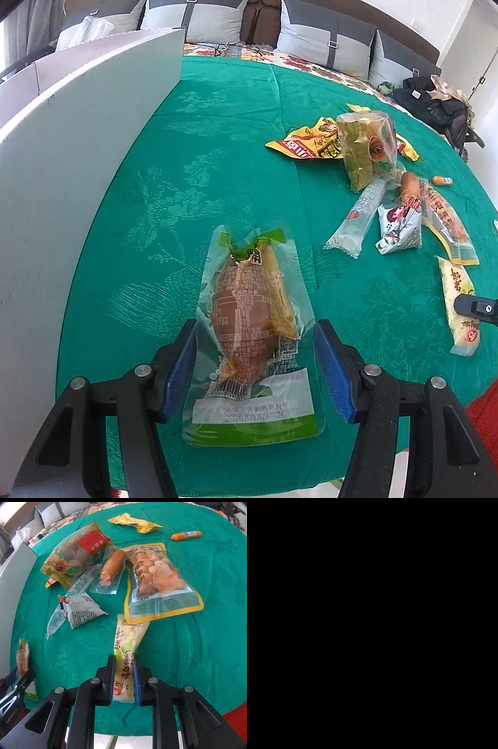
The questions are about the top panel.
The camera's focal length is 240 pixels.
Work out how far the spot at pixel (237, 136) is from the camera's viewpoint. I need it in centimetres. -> 23.0
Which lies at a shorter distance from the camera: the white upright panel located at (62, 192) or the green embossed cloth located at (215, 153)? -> white upright panel
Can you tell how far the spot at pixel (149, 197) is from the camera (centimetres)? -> 16.8
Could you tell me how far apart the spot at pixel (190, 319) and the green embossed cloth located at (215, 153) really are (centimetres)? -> 15.9
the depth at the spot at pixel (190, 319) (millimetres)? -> 109
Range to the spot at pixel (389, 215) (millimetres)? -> 185
